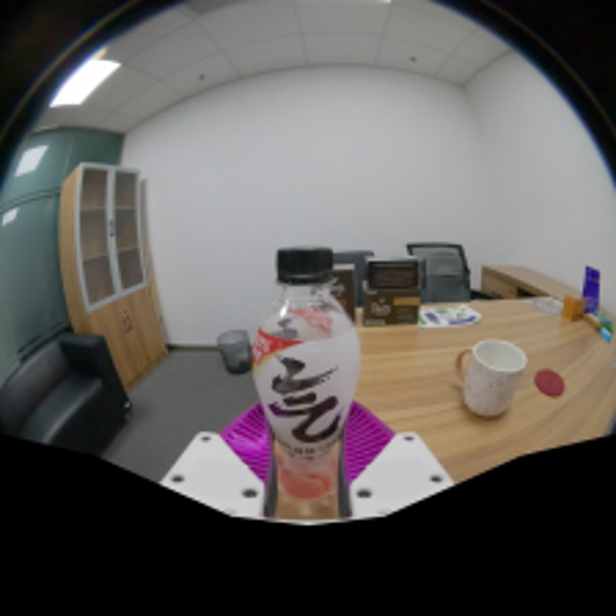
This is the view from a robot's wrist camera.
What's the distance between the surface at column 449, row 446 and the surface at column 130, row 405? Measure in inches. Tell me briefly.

Looks like 66.7 inches.

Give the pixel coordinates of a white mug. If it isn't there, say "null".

column 493, row 375

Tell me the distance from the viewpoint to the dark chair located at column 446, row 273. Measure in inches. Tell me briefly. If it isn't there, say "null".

That's 49.0 inches.

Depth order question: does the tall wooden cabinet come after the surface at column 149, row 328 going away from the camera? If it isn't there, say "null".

No.

